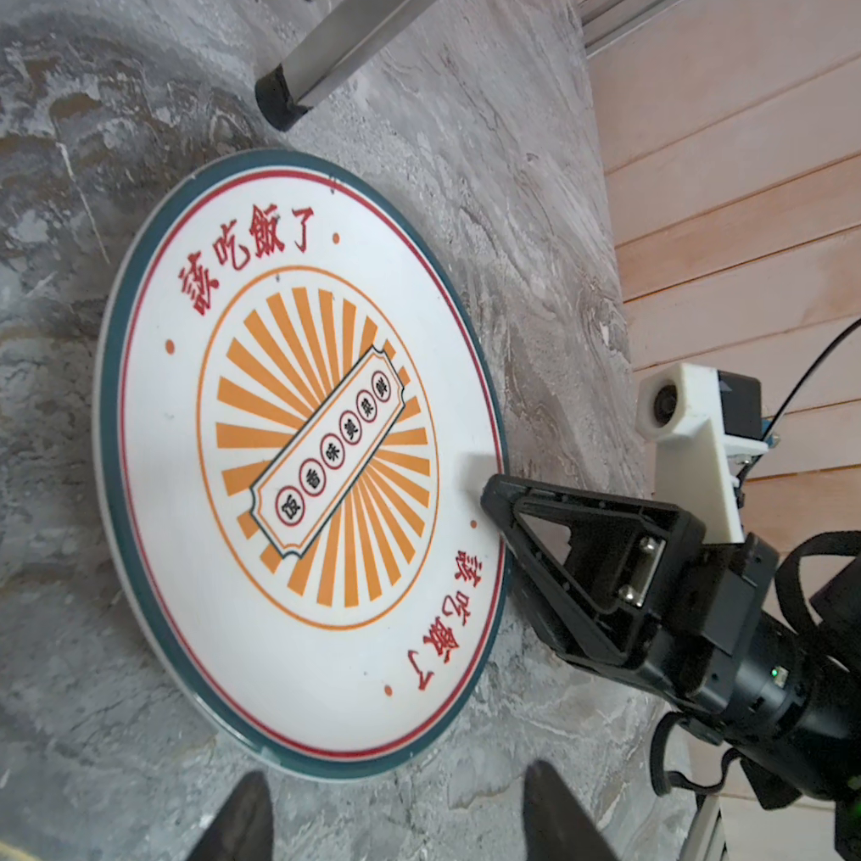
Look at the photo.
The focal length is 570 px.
How far do I shift left or right to line up with the plate at (298, 439), in meters? Just the number. Use signs: + is right. Answer: -0.032
Moving forward 0.06 m along where it's aimed, does the hand stay short of the plate at (298, 439)? (yes/no) Answer: Yes.
To point my fingers straight at the plate at (298, 439), up or down in my image? Answer: up
